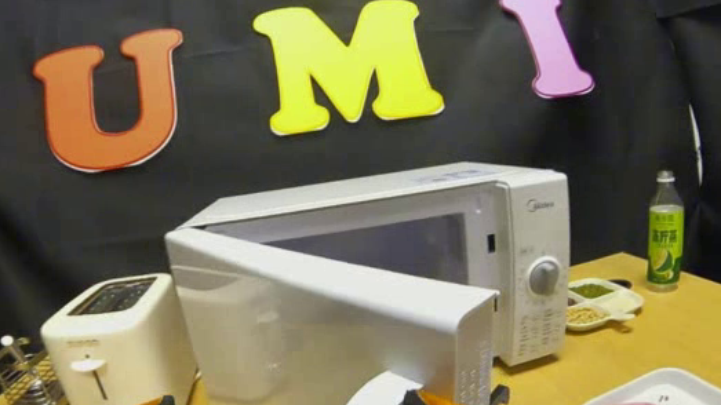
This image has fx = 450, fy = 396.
Q: How far into the scene is the white microwave at (469,243), counting from the camera, in cm? Leave out the unit. (Use "not visible" if it's out of view.)
A: 42.5
Q: From this vantage point, how far off is the surface at (320,33), in cm? Leave out the unit.
A: 79.0
Q: Check whether the camera can see a white toaster.
A: yes
Q: Estimate how far from the lens the green bottle is. (Unit: cm) Leave out the unit. (Use "not visible" if it's out of view.)
A: 54.7
